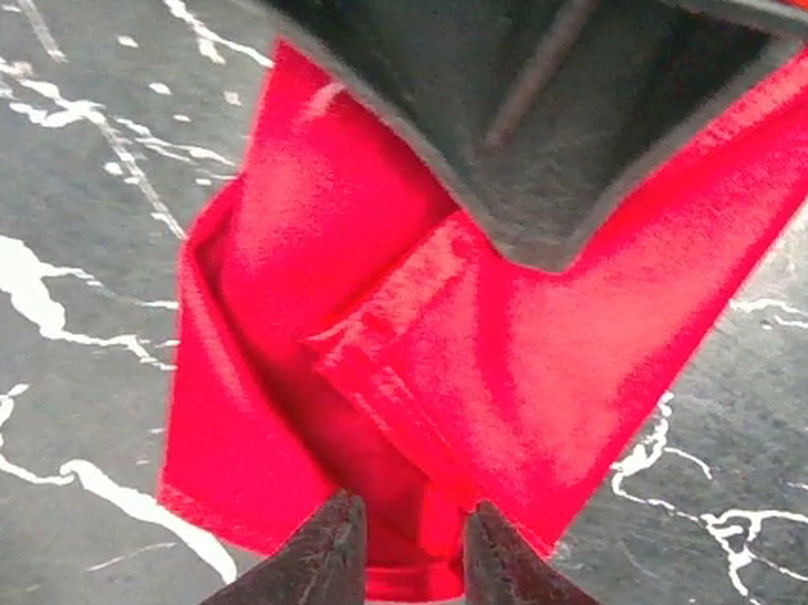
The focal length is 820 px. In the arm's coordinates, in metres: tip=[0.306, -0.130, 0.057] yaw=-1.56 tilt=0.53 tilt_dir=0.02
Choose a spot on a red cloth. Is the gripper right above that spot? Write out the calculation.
Red cloth: pixel (430, 377)
Where the gripper would land: (413, 452)
Offset right in the image ≈ 0.003 m
Offset up in the image ≈ 0.017 m
Image right, in the arm's axes = (cos(yaw), sin(yaw)) = (cos(-1.56), sin(-1.56)) = (0.011, -1.000)
Image up, in the arm's axes = (-sin(yaw), cos(yaw)) = (1.000, 0.011)
Move = offset right * image right + offset up * image up = 0.003 * (0.011, -1.000) + 0.017 * (1.000, 0.011) = (0.017, -0.003) m
Goal = tip + move = (0.306, -0.130) + (0.017, -0.003) = (0.323, -0.133) m
Distance to move = sqrt(0.017^2 + (-0.003)^2) = 0.017 m
Lined up (within 0.02 m)? 0.017 < 0.02, so yes
